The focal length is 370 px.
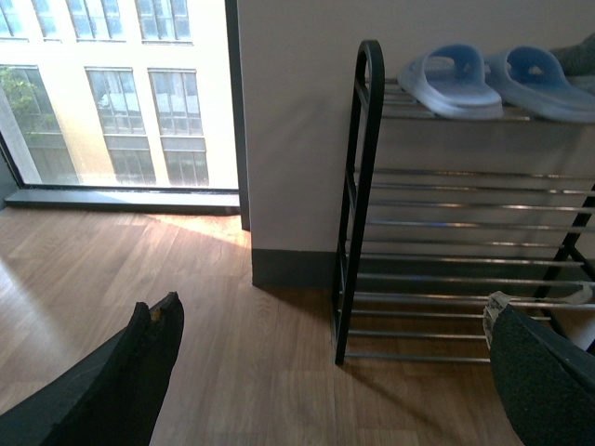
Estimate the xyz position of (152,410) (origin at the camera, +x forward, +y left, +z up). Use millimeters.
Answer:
(83, 33, -41)

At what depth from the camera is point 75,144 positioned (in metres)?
1.210

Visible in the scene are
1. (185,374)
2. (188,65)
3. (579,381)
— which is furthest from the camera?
(188,65)

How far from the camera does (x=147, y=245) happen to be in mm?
1006

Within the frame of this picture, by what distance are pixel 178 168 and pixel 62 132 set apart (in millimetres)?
381

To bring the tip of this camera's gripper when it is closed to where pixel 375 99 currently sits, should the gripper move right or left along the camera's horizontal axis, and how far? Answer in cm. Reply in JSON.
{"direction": "right", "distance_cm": 7.4}

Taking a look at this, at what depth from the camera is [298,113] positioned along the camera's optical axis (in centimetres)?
62.0

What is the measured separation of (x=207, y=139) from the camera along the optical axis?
3.875ft

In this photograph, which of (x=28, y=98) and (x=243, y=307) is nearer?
(x=243, y=307)

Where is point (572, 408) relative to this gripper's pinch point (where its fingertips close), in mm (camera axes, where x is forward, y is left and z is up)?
(-32, -43, -13)

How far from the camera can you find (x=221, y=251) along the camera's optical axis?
38.15 inches

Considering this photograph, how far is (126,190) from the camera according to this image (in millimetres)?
1265

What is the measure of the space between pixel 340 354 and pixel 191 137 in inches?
32.93

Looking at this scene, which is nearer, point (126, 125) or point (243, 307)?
point (243, 307)

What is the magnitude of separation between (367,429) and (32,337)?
667 millimetres

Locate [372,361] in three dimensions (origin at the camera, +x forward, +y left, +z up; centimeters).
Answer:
(68.8, -14.0, -25.0)

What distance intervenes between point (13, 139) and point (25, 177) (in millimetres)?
137

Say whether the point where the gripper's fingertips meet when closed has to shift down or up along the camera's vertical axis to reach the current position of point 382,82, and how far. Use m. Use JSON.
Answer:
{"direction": "up", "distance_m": 0.175}

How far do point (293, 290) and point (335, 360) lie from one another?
0.196m

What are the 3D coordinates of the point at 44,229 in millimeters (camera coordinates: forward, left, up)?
(1090, 750, -7)

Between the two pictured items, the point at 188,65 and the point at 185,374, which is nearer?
the point at 185,374

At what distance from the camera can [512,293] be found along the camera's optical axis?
0.785 m

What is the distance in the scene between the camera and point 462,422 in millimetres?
601

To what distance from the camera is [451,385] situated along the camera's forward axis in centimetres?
65.3

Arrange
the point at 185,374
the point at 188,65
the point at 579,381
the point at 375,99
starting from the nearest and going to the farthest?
the point at 579,381, the point at 375,99, the point at 185,374, the point at 188,65

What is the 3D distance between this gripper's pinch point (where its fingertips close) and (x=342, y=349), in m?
0.598

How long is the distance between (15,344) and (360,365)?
67.2 centimetres
